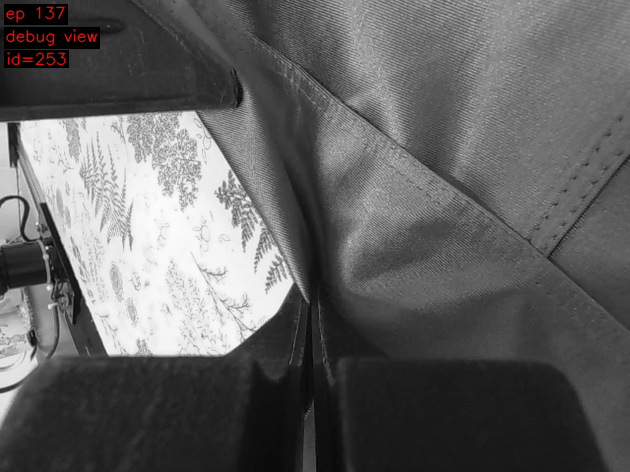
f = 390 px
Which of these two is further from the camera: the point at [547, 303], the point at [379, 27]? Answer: The point at [379, 27].
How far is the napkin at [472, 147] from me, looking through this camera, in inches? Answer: Roughly 4.0 inches.
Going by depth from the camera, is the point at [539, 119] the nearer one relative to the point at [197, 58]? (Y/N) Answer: Y.
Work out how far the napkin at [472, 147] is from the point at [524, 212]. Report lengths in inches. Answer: Roughly 0.8 inches.
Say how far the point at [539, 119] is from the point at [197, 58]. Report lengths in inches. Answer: Roughly 3.7 inches.
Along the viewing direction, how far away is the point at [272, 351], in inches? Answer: Roughly 3.2 inches.
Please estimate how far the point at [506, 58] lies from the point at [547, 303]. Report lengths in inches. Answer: Roughly 2.4 inches.
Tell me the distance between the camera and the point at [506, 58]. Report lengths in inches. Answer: Roughly 3.7 inches.
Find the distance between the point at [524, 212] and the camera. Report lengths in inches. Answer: Roughly 3.8 inches.
